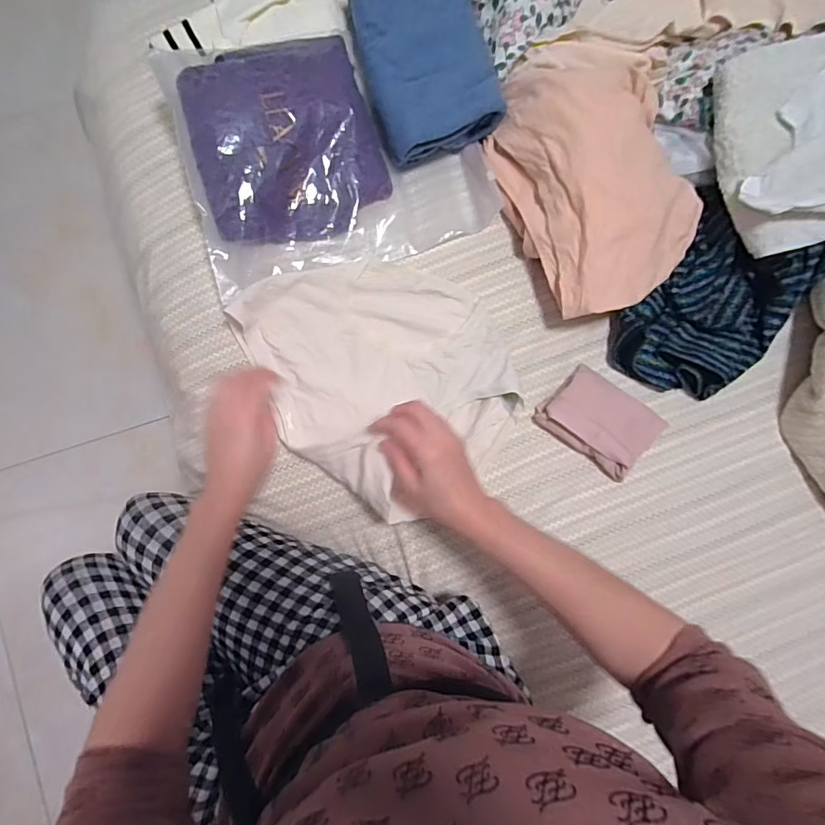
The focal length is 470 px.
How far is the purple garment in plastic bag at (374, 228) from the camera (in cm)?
57.3
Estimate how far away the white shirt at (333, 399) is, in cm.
55.8
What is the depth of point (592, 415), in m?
0.562
